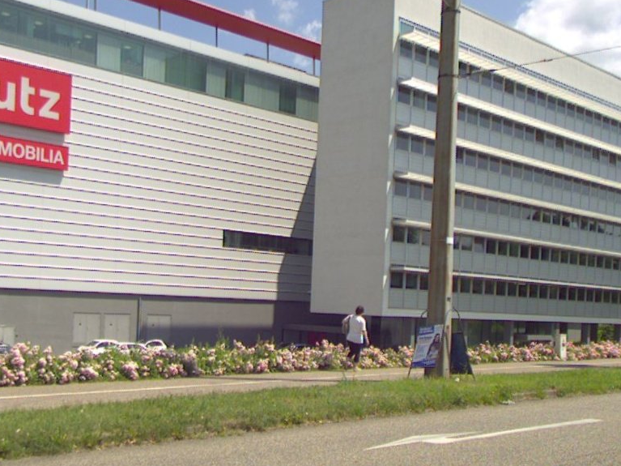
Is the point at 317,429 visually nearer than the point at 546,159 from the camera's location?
Yes

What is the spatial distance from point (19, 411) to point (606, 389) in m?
12.0

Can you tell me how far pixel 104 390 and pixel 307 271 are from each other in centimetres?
6656

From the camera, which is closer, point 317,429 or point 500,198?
point 317,429

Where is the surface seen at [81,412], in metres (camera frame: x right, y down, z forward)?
(-2.82, 2.11, 9.51)

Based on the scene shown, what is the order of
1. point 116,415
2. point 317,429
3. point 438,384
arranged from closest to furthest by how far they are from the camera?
point 116,415, point 317,429, point 438,384

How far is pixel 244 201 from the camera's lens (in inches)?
2900

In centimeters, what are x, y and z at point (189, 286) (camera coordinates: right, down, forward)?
(-1045, 446, 6881)

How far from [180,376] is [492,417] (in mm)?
6566

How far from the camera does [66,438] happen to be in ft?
27.1

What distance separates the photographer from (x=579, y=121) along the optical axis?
82172 mm

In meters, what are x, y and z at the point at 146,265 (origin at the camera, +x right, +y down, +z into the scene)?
(-13.64, 2.57, 65.64)

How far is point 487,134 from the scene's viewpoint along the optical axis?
71.0m

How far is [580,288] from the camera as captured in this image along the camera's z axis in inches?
3223

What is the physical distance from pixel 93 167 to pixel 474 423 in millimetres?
55337

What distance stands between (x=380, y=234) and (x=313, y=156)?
2062 centimetres

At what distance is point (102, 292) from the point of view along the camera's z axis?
62.6 m

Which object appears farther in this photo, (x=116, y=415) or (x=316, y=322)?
(x=316, y=322)

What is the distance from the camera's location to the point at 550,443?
31.7 ft

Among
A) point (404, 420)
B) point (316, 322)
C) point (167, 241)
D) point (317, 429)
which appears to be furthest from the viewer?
point (316, 322)

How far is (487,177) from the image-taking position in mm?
70863

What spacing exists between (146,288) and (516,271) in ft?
107

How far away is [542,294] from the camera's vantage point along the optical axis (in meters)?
76.6
